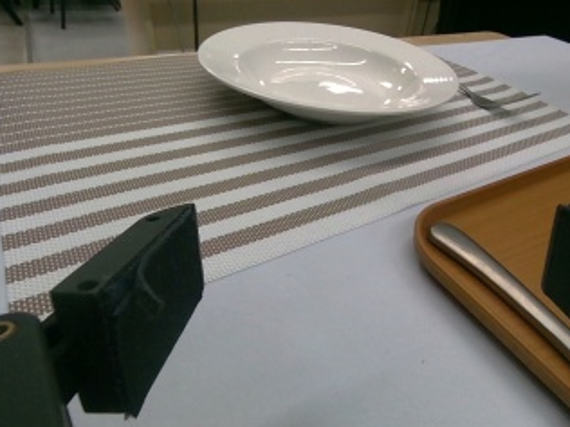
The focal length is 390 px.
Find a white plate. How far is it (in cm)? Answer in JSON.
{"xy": [338, 74], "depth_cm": 37.7}
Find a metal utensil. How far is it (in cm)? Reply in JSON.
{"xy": [482, 101], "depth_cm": 38.5}
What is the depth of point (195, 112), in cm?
29.8
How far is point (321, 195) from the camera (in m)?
0.23
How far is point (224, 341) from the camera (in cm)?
15.4
